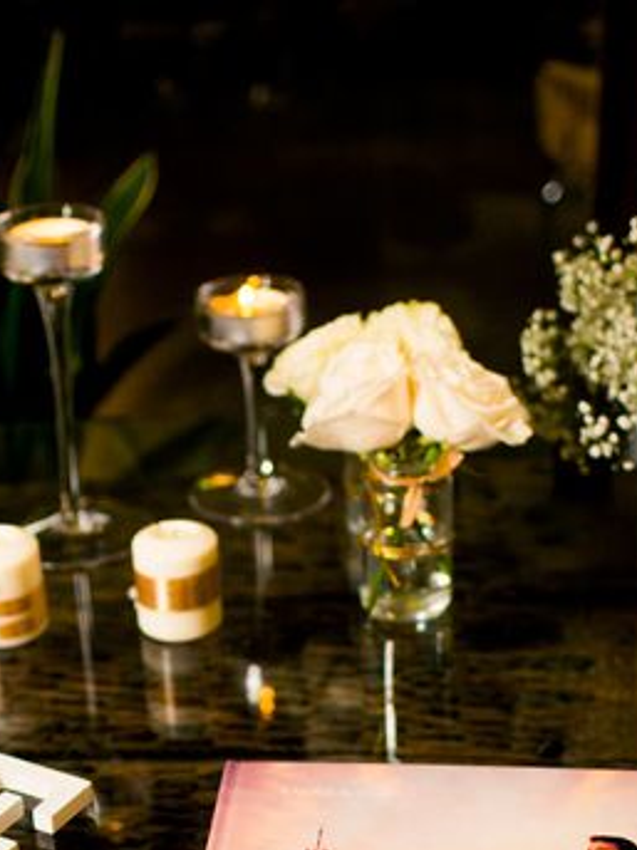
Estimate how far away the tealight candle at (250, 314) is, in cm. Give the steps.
Opposite edges: (196, 314), (305, 314)
Actual span ≈ 8.3 cm
Apparent span = 305 − 196 = 109 px
Focal length ≈ 1650 px
Distance = focal length × actual span ÷ apparent span = 1650 × 8.3 ÷ 109 = 125.6 cm
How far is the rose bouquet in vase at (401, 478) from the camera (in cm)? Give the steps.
Opposite edges: (317, 325), (444, 615)
Actual span ≈ 21.3 cm
Apparent span = √((444 − 317)² + (615 − 325)²) = 317 px
Distance = focal length × actual span ÷ apparent span = 1650 × 21.3 ÷ 317 = 110.9 cm
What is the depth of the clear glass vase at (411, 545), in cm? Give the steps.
Opposite edges: (411, 442), (398, 625)
Actual span ≈ 13.1 cm
Apparent span = √((411 − 398)² + (625 − 442)²) = 183 px
Distance = focal length × actual span ÷ apparent span = 1650 × 13.1 ÷ 183 = 118.1 cm
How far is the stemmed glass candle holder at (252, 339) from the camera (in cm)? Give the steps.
Opposite edges: (260, 274), (260, 526)
Actual span ≈ 20.1 cm
Apparent span = 526 − 274 = 252 px
Distance = focal length × actual span ÷ apparent span = 1650 × 20.1 ÷ 252 = 131.6 cm
